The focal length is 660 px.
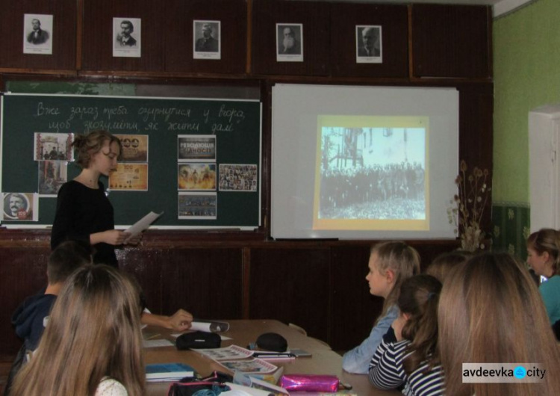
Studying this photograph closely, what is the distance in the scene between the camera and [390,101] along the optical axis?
17.7ft

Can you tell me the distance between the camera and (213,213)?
5262mm

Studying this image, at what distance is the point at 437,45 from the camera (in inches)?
214

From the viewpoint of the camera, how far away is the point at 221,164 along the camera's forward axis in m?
5.28

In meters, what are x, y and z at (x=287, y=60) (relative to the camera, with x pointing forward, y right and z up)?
(5.28, 0.06, 1.10)

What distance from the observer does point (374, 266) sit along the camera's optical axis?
9.66 feet

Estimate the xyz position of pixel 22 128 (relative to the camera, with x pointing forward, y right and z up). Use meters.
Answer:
(5.03, -1.96, 0.53)

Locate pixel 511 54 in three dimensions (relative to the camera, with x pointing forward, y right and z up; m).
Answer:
(5.24, 1.83, 1.13)

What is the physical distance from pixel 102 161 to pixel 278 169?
1.87m

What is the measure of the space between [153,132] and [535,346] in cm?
420

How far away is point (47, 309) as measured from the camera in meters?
2.47

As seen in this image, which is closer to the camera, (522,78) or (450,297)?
(450,297)

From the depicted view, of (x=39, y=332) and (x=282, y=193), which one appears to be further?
(x=282, y=193)

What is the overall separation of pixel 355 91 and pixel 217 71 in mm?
1126

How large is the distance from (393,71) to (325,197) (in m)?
1.17

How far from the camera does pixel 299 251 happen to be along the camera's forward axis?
17.2 feet

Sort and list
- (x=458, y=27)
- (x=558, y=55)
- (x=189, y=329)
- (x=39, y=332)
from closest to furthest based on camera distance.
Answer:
(x=39, y=332) → (x=189, y=329) → (x=558, y=55) → (x=458, y=27)

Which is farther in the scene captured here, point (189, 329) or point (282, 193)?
point (282, 193)

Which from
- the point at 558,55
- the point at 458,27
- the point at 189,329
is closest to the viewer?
the point at 189,329

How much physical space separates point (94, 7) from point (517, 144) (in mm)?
3453

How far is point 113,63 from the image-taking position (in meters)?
5.09

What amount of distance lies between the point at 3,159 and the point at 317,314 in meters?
2.70

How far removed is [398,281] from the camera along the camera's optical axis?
2.89 metres
